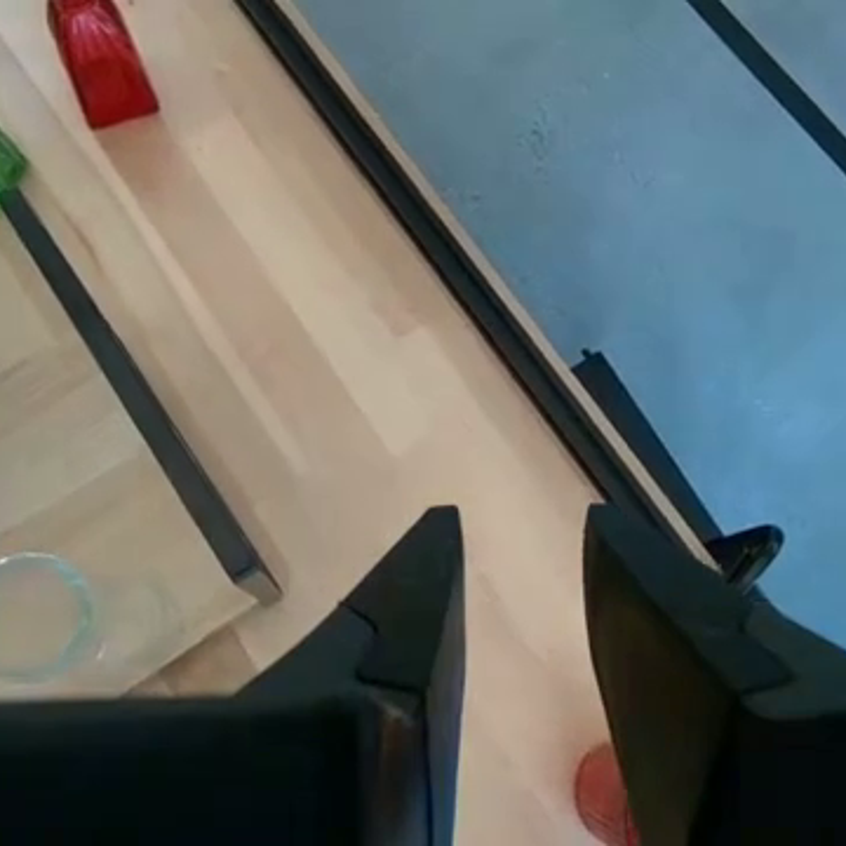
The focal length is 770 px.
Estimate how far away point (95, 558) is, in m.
0.42
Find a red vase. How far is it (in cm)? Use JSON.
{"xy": [97, 50], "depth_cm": 49.4}
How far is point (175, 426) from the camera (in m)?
0.48
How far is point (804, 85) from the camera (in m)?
1.74
